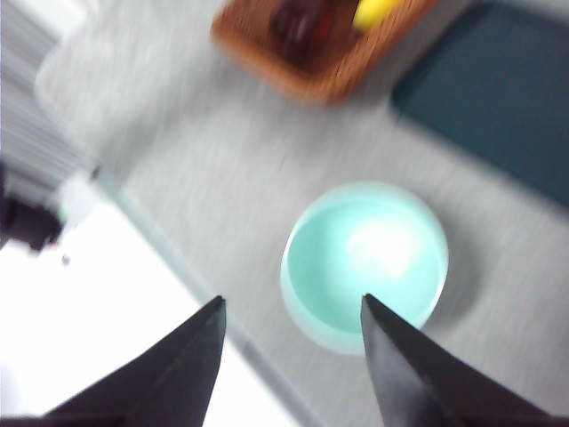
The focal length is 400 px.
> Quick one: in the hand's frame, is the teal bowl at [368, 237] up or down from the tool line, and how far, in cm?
7.7 centimetres down
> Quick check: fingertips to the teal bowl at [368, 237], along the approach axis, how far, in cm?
21.7 centimetres
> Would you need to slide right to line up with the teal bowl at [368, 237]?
yes
